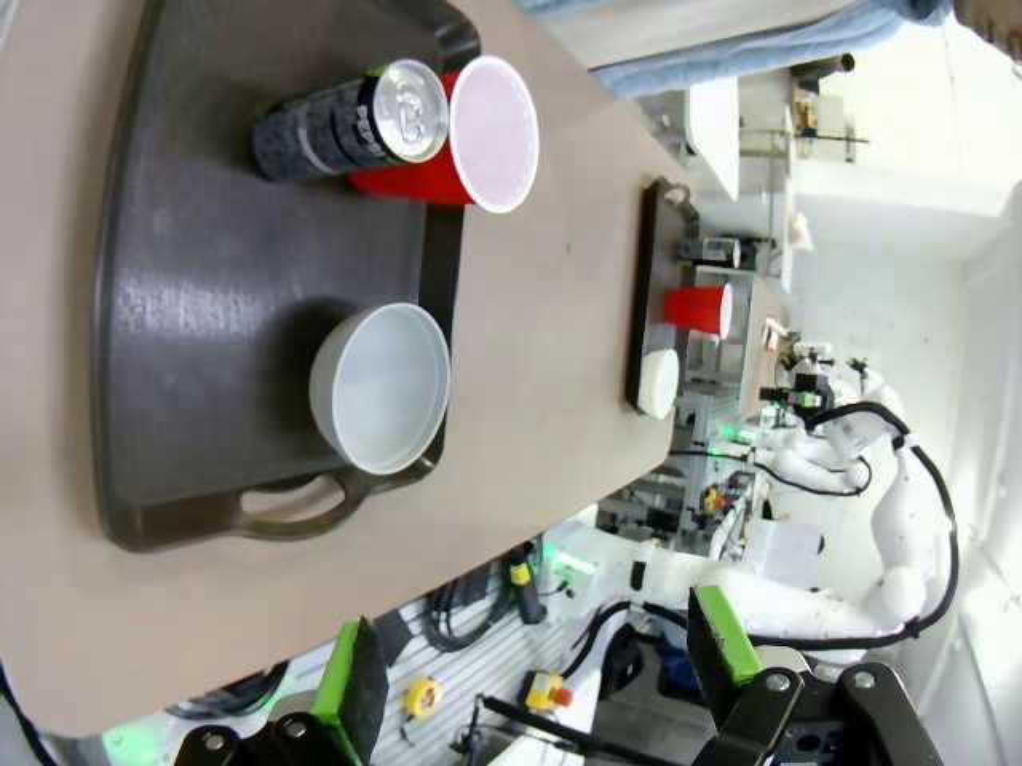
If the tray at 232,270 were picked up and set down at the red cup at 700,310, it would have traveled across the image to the right.
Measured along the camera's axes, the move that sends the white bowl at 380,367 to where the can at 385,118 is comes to 3.5 centimeters right, 10.9 centimeters up and 16.6 centimeters back.
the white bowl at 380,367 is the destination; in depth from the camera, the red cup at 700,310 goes closer
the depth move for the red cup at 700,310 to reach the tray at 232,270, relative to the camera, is closer
